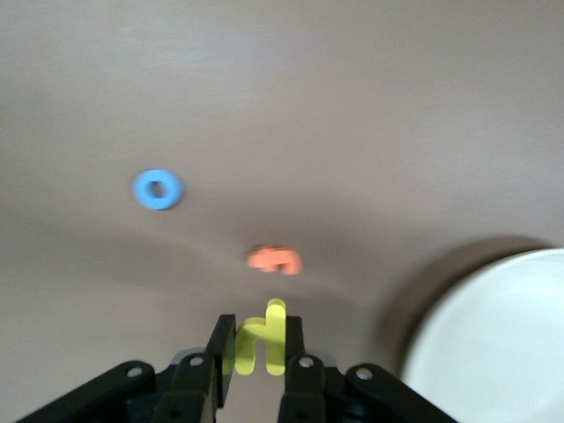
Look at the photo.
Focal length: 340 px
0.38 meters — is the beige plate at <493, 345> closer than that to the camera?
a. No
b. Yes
b.
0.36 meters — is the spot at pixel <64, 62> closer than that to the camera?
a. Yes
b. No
a.
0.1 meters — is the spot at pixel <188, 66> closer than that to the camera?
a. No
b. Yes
a.
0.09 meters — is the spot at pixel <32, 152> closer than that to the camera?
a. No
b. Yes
a.
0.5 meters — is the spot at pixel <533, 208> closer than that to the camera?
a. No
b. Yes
b.
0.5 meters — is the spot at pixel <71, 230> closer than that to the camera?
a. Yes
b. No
a.
